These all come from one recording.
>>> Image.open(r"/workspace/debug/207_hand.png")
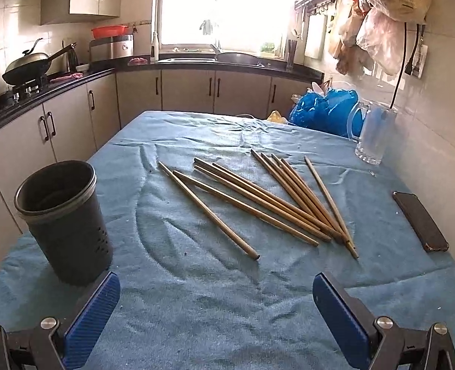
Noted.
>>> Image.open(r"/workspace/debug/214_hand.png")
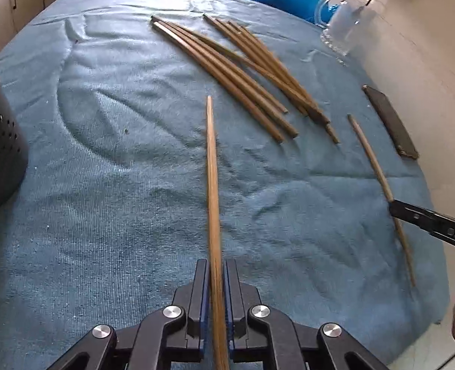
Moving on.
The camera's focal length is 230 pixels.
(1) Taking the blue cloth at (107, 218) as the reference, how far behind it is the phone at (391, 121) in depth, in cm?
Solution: ~21.0 cm.
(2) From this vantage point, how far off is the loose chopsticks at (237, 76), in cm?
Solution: ~21.9 cm.
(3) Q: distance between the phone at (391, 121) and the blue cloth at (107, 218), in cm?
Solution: ~44.9 cm.
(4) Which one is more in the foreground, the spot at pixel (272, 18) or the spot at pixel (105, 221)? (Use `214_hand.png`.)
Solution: The spot at pixel (105, 221).
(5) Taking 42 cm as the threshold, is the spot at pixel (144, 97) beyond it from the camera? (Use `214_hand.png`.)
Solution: No.
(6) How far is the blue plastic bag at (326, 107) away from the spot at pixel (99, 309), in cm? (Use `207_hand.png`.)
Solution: ~89.5 cm.
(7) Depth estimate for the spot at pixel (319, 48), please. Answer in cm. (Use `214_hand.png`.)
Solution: ~38.0 cm.
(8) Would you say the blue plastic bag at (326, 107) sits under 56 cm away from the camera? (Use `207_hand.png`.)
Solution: No.
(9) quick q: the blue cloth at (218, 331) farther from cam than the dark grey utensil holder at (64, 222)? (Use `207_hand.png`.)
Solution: Yes.
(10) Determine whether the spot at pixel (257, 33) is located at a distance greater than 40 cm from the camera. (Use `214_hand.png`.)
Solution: No.
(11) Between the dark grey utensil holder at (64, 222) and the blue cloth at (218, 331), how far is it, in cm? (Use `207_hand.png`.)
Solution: ~15.8 cm.
